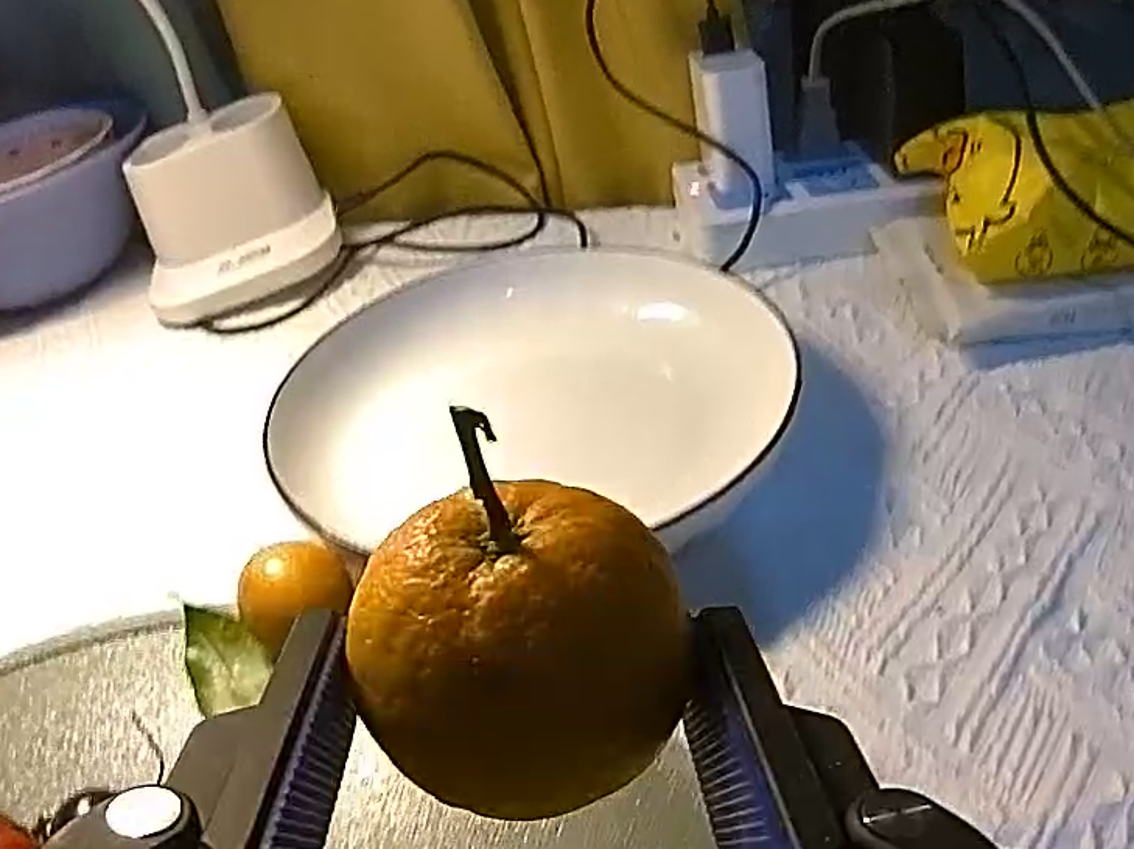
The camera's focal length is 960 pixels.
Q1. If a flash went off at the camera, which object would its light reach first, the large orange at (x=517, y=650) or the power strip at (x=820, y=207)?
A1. the large orange

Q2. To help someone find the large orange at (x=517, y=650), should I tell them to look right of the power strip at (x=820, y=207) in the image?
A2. no

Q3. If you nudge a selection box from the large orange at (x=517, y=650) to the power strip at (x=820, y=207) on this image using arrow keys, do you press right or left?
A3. right

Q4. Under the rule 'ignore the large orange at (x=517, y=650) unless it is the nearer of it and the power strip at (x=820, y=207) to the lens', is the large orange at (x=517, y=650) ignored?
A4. no

